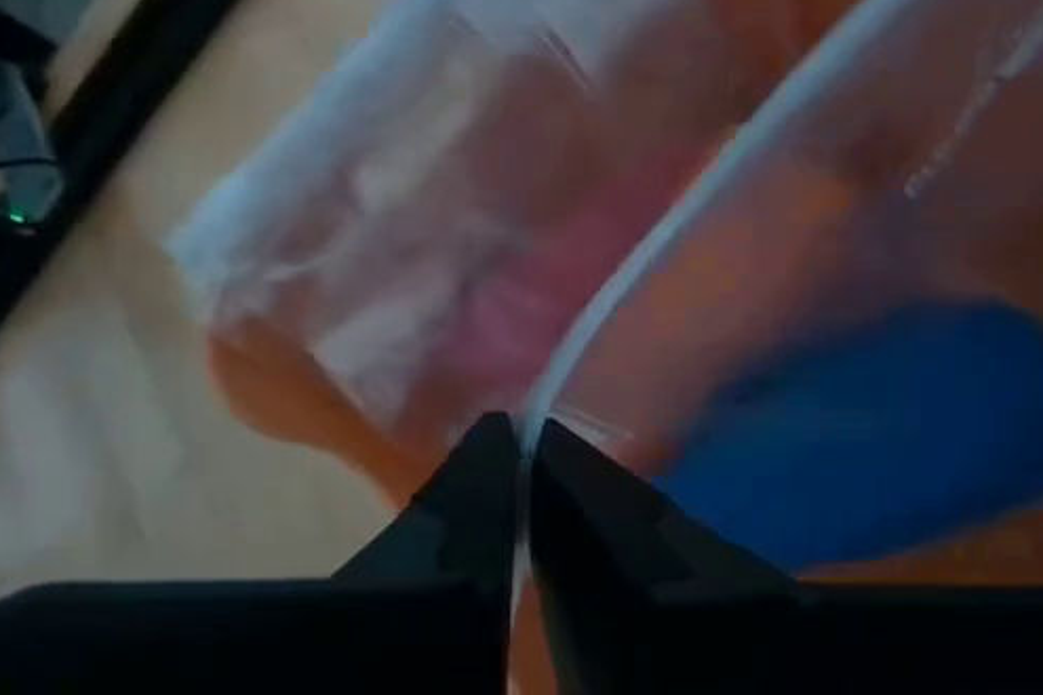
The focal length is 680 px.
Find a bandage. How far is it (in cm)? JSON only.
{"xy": [890, 432], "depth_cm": 16.2}
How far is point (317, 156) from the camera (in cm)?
16.6
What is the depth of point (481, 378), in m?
0.188
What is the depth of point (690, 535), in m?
0.066
